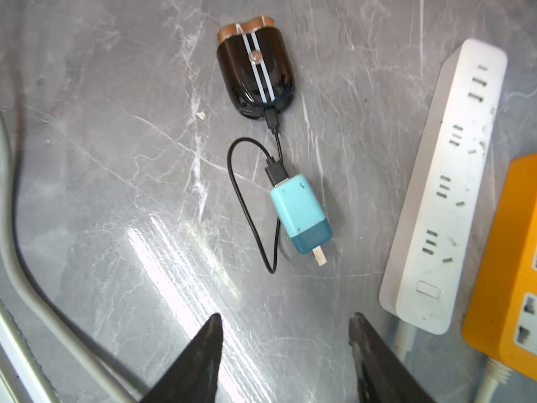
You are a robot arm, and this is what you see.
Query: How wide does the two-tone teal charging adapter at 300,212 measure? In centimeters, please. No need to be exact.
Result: Around 3 centimeters
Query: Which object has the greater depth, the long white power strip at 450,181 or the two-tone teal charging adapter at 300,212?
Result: The long white power strip
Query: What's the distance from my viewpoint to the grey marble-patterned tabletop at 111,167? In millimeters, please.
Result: Around 187 millimeters
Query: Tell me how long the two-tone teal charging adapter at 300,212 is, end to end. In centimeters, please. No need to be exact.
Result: Around 7 centimeters
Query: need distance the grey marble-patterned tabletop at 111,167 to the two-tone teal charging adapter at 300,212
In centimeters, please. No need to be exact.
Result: Around 16 centimeters
